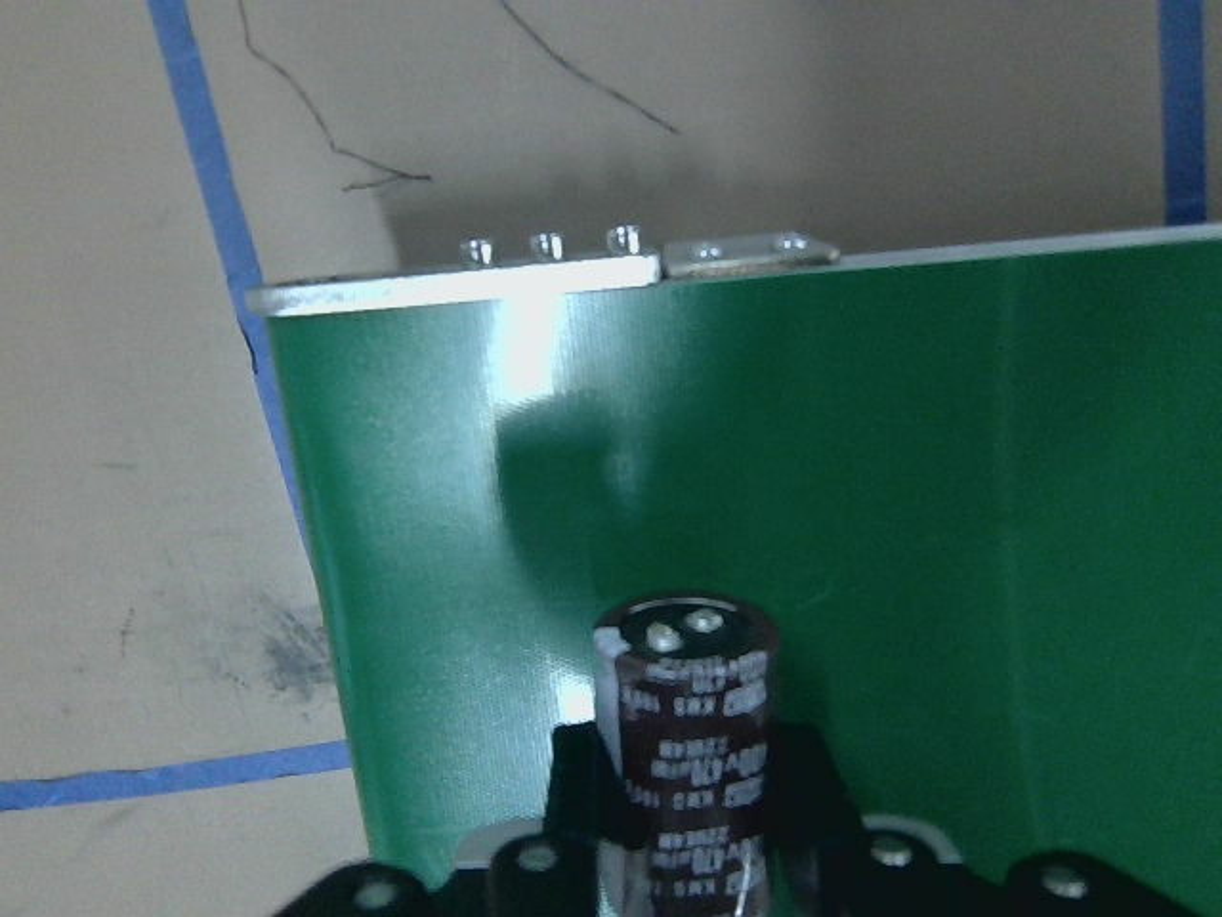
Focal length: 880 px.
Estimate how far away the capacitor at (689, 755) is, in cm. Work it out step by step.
True span ~ 2.5 cm
Opposite edges: (610, 755), (766, 755)
Apparent span = 766 - 610 = 156 px
Distance = focal length * true span / apparent span = 880 * 2.5 / 156 = 14.1 cm
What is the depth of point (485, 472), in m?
0.178
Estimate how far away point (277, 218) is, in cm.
23.6
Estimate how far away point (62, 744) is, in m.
0.286
